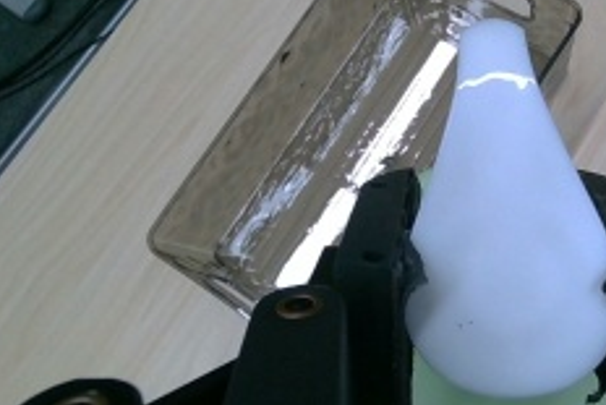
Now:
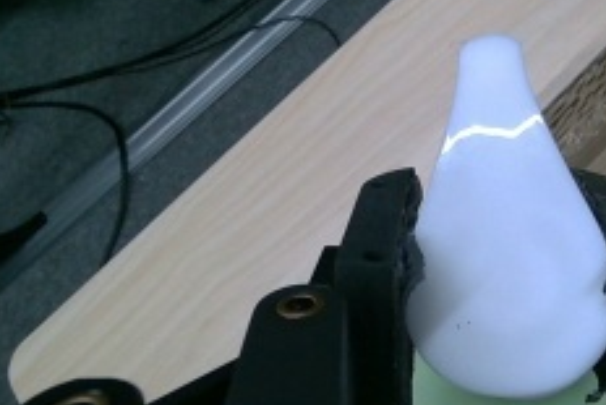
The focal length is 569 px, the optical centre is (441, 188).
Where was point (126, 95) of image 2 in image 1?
out of view
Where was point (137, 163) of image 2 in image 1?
out of view
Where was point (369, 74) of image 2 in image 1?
[156, 38]
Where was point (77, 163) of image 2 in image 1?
out of view
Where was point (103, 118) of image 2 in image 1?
out of view
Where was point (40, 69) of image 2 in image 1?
out of view
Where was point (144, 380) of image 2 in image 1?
out of view
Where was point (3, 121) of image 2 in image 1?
out of view
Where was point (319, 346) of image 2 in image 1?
on the gripper
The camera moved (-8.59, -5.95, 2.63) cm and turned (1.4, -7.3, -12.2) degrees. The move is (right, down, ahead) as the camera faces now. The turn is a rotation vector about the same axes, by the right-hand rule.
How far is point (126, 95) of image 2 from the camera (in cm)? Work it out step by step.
In image 1: out of view, so can't triangulate
Depth by eye ≈ 134.1 cm
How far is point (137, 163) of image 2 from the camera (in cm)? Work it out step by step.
In image 1: out of view, so can't triangulate
Depth by eye ≈ 127.7 cm
